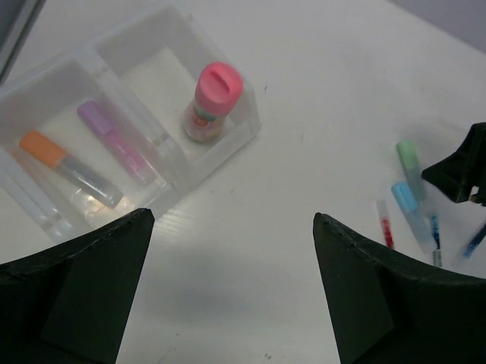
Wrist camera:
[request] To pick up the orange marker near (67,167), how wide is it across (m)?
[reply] about 0.025 meters
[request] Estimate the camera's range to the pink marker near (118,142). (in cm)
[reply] about 34.4 centimeters
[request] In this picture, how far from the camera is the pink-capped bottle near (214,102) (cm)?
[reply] about 27.3 centimeters
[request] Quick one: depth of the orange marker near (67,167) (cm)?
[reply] about 32.8 centimeters
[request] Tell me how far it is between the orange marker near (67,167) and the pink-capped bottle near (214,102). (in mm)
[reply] about 186 millimeters
